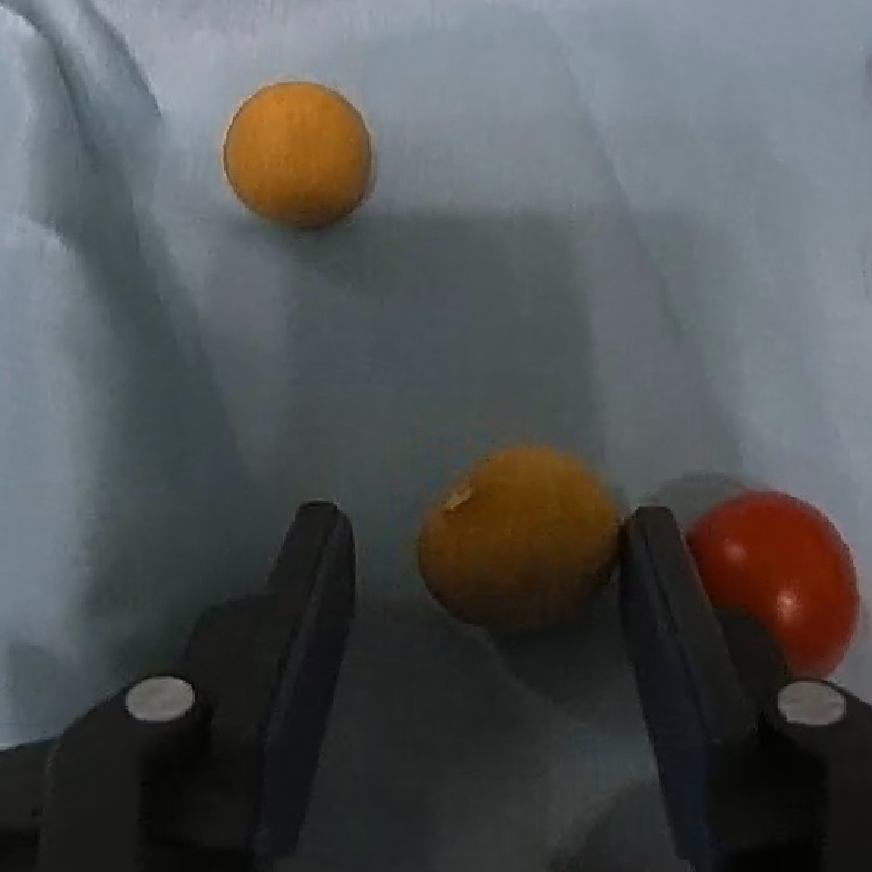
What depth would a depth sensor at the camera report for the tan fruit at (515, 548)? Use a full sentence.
The tan fruit at (515, 548) is at a depth of 10.9 cm.
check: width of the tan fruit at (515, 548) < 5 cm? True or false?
true
